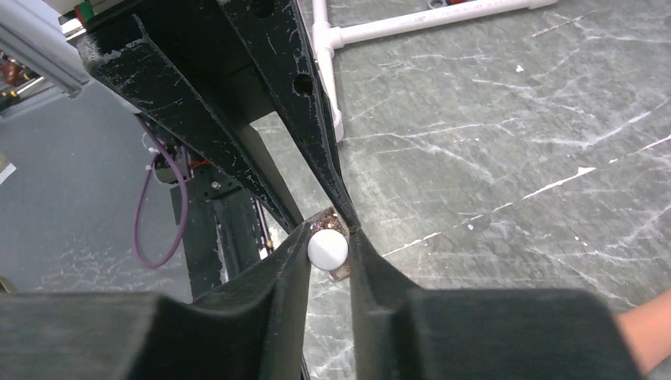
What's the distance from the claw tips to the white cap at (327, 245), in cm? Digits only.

1.3

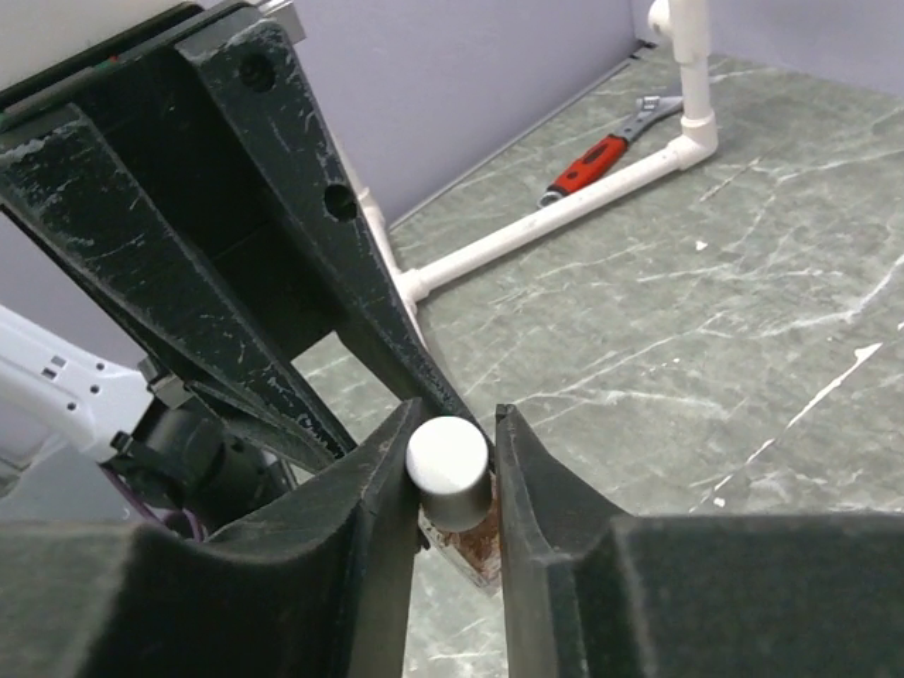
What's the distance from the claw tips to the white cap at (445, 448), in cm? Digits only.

3.2

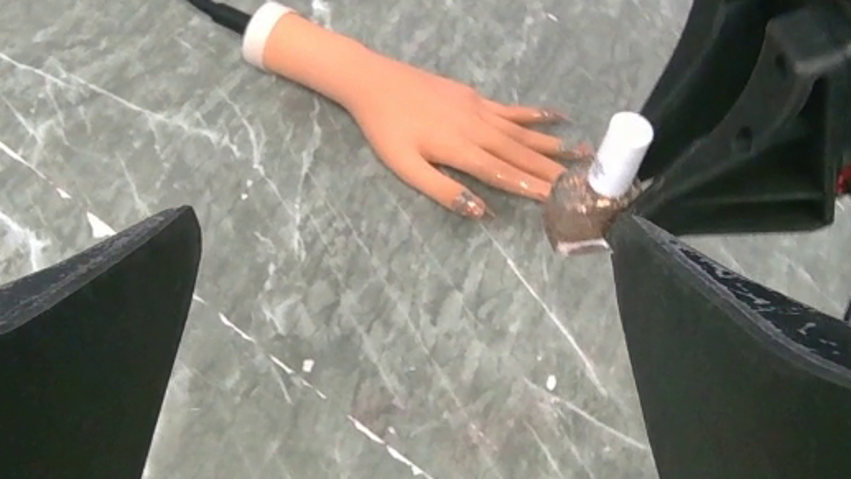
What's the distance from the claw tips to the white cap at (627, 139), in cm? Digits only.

12.7

